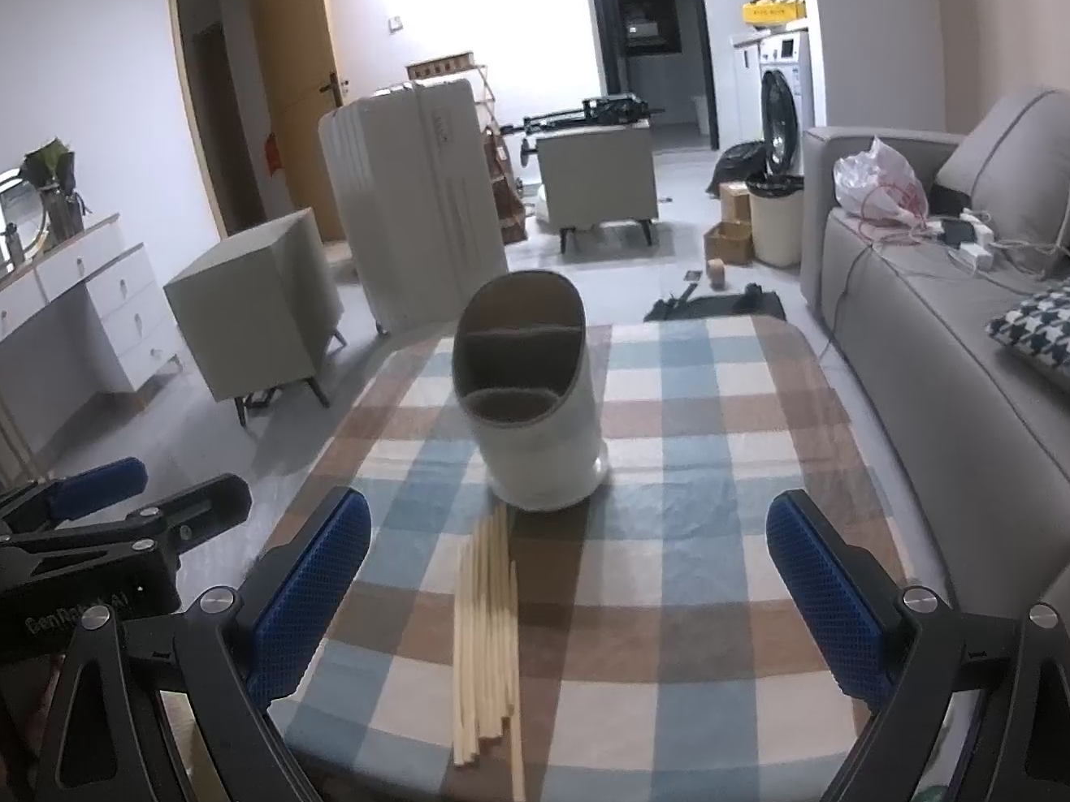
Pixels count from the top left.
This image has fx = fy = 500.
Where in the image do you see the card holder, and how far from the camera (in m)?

not in frame

Where in the image do you see the checked tablecloth, and how far from the camera (in m)?

(689, 519), 0.391 m

Locate the white utensil holder and estimate the distance from the camera (m).

(530, 405), 0.384 m

